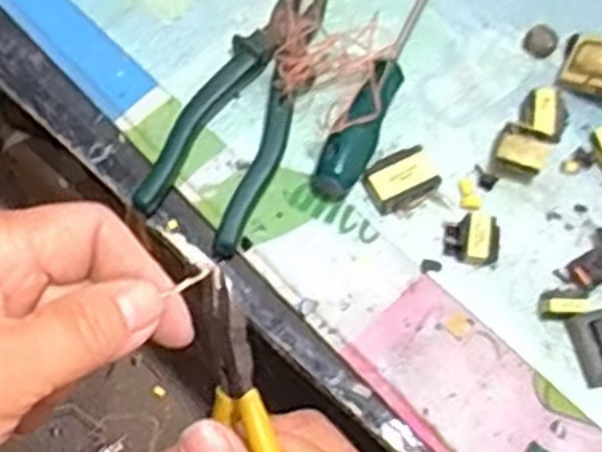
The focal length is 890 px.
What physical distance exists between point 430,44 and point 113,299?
395 millimetres

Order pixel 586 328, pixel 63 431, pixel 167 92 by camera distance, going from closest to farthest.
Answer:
1. pixel 586 328
2. pixel 167 92
3. pixel 63 431

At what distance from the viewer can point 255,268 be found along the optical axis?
0.542m

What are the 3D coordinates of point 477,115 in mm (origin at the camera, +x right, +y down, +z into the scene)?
(111, -70, 579)

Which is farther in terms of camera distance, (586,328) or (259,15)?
(259,15)

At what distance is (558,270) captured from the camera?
541 mm

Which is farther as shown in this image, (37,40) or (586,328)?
(37,40)

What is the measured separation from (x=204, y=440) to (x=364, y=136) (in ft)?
1.018

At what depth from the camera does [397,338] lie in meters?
0.526

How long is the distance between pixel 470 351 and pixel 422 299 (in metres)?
0.041

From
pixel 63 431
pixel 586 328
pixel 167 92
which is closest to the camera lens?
pixel 586 328

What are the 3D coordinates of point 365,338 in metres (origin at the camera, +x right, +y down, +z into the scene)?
(0.038, 0.066, 0.526)

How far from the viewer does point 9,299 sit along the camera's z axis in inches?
9.55

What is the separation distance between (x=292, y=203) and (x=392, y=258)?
0.070 metres

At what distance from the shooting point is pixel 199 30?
1.948 ft

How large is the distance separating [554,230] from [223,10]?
0.256 metres

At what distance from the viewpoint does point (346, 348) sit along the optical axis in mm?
526

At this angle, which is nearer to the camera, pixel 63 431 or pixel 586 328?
pixel 586 328

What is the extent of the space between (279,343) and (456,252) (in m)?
0.119

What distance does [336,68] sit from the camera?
0.576m

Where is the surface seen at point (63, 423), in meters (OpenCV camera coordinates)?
(-0.208, 0.172, 0.759)

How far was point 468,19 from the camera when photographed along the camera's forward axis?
605 mm

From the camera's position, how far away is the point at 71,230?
0.255 m
